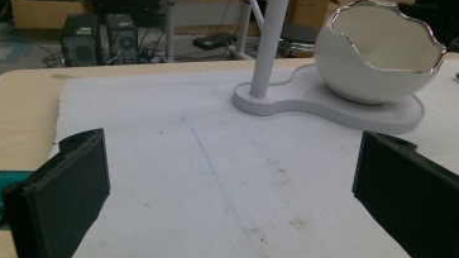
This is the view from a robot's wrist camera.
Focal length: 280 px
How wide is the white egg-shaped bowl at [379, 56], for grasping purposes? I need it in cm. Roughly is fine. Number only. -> 12
